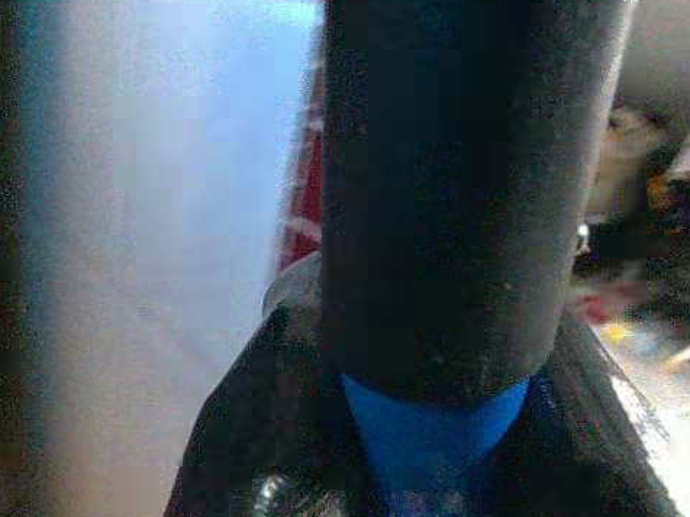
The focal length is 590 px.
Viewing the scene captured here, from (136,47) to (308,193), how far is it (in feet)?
0.64

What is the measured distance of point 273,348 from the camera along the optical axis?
0.217 ft

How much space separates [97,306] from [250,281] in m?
0.23

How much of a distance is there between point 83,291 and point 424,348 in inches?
20.16

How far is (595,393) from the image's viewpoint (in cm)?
6.0

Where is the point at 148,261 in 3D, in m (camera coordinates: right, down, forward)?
(-0.138, 0.002, 0.418)

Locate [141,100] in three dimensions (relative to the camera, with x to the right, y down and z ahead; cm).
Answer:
(-13.5, -10.5, 39.4)

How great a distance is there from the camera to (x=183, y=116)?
14.13 inches

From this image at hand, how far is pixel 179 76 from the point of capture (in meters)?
0.36

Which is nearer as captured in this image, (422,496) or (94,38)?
(422,496)

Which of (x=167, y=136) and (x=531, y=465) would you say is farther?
(x=167, y=136)

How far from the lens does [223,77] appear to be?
0.32 m

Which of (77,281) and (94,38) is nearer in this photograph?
(94,38)

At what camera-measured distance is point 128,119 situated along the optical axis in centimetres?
41.1

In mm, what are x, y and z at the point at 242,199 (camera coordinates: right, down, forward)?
(-56, -33, 324)

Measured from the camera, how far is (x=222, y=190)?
0.34 meters

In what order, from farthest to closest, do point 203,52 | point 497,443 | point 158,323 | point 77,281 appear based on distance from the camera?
point 77,281 → point 158,323 → point 203,52 → point 497,443

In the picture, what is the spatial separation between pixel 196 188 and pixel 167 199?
39 mm

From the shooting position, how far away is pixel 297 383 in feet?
0.20

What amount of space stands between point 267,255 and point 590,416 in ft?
0.87

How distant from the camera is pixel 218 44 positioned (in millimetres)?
323

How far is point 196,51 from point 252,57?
0.06m

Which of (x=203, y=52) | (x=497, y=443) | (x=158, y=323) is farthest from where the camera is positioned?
(x=158, y=323)
